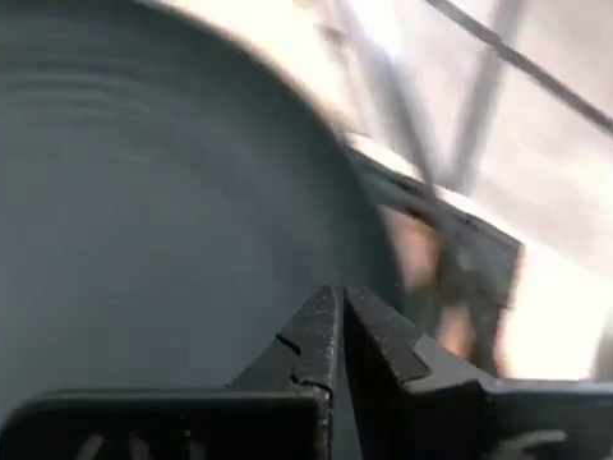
Q1. What's the depth of the spot at (431, 373) in this frame, in millimetres? Roughly is fine. Digits only.
A1. 63

Q2. What's the depth of the spot at (299, 396) in this frame, in millimetres? Roughly is fine. Digits only.
A2. 36

Q3. What's the depth of the spot at (133, 414) in this frame, in millimetres? Roughly is fine. Digits only.
A3. 36

